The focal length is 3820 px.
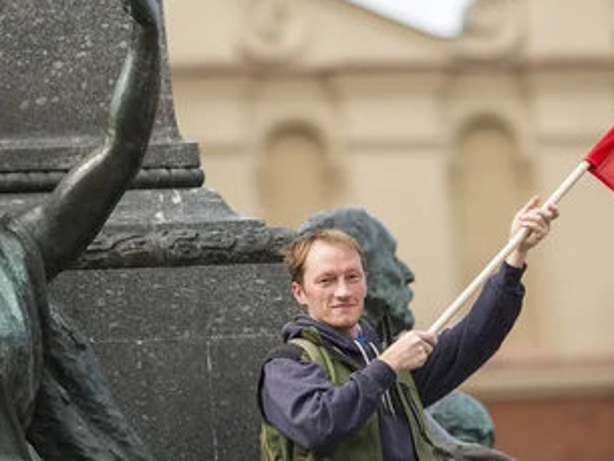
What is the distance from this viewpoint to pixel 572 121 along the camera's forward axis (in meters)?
40.5

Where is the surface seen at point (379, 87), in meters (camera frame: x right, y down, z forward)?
(0.77, -1.52, 40.65)

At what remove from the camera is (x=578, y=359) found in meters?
40.0

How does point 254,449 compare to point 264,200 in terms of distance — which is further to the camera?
point 264,200

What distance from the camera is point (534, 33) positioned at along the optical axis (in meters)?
41.0

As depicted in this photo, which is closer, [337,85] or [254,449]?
[254,449]

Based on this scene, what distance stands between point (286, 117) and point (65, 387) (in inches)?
1316

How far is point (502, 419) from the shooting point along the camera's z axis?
1566 inches

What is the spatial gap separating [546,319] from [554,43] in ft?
9.81

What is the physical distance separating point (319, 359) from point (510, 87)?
34.4 m

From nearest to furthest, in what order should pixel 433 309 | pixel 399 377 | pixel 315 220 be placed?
pixel 399 377, pixel 315 220, pixel 433 309

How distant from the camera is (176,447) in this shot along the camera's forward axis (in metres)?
7.69

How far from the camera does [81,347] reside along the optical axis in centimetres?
751

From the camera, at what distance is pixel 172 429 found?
7713mm

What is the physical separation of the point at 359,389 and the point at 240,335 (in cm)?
149

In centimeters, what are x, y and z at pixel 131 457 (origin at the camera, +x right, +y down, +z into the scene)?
(-34, 44, 737)

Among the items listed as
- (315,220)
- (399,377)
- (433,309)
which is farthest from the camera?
(433,309)

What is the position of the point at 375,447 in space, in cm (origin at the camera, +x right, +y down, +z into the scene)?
(12, 37, 652)

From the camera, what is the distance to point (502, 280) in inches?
270

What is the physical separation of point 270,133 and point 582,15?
3.58m

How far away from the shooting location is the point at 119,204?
8087 millimetres

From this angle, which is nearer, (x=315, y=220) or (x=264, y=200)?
(x=315, y=220)

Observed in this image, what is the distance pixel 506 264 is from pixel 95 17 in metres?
1.74
